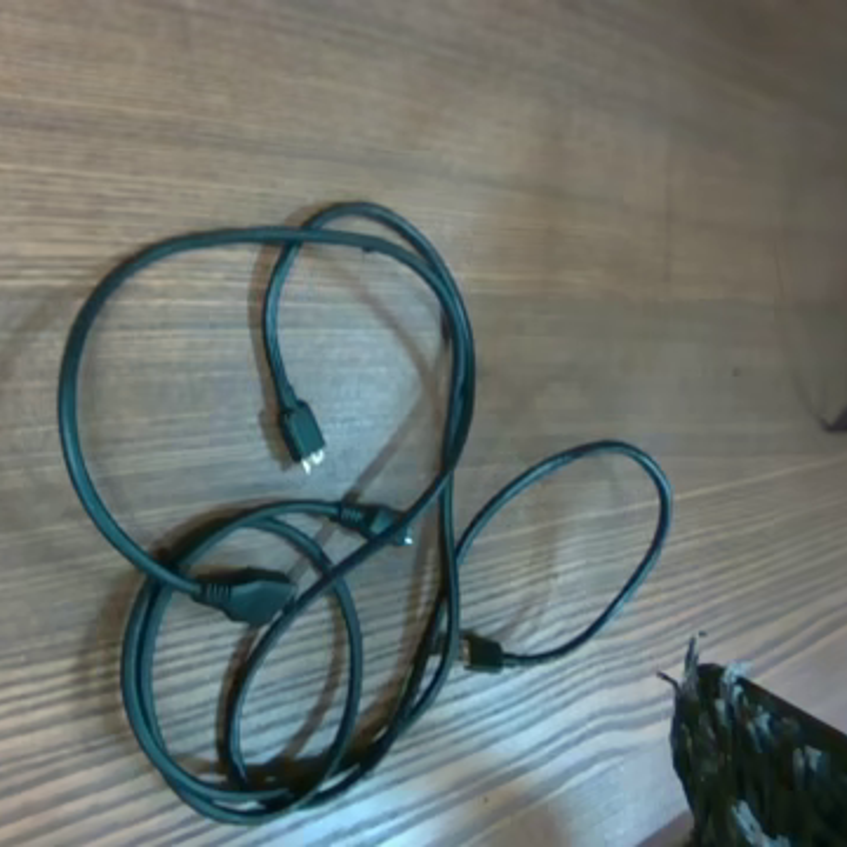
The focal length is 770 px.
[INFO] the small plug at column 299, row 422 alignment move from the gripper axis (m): 0.009 left, then 0.059 down
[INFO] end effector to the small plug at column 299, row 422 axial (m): 0.201
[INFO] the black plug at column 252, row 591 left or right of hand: left
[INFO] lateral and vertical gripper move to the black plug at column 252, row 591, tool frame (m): 0.025 left, then 0.103 down
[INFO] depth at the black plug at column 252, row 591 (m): 0.276
